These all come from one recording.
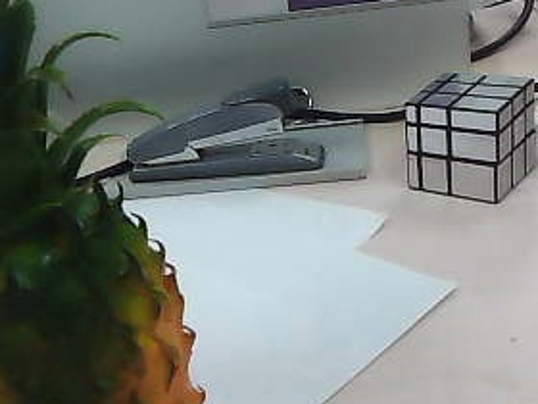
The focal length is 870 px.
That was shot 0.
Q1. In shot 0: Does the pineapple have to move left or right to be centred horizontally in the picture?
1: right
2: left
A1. 1

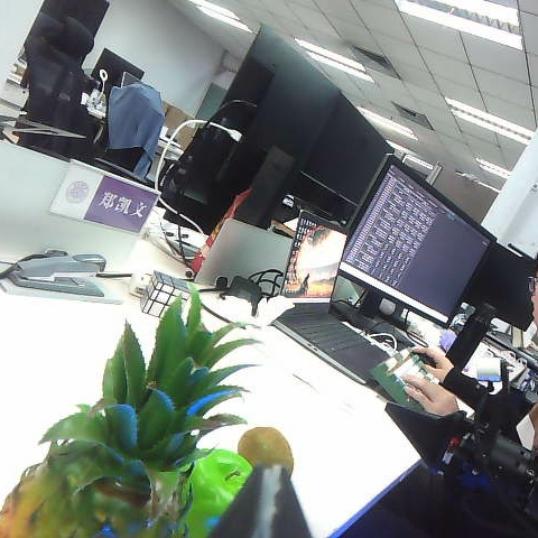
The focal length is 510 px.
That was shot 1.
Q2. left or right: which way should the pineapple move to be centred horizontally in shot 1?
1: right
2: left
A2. 1

